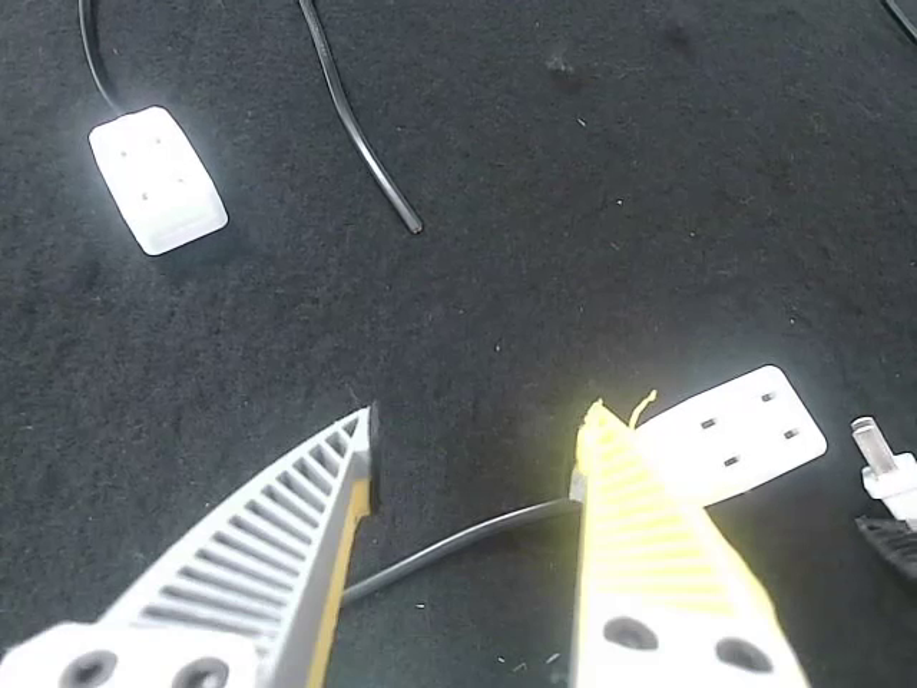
Operator: Sorting the small white plug at x=890, y=476 and the white rectangular outlet socket block at x=161, y=185 by pixel row counted from the top, smallest first, which ends up first in the list: the white rectangular outlet socket block at x=161, y=185 or the small white plug at x=890, y=476? Answer in JSON.
Robot: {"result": "the white rectangular outlet socket block"}
Operator: For the quickest grab of the white rectangular outlet socket block at x=161, y=185, should the gripper parked at the left or right edge of the picture be used? Answer in JSON.
Robot: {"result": "left"}
Operator: If a robot asked for the item further left, in the camera's view, chose wrongly, which did it take, the white rectangular outlet socket block at x=161, y=185 or the small white plug at x=890, y=476? Answer in JSON.
Robot: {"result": "the small white plug"}
Operator: Rotate this image 180 degrees: would the small white plug at x=890, y=476 then appear lower than the white rectangular outlet socket block at x=161, y=185? Answer in JSON.
Robot: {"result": "no"}
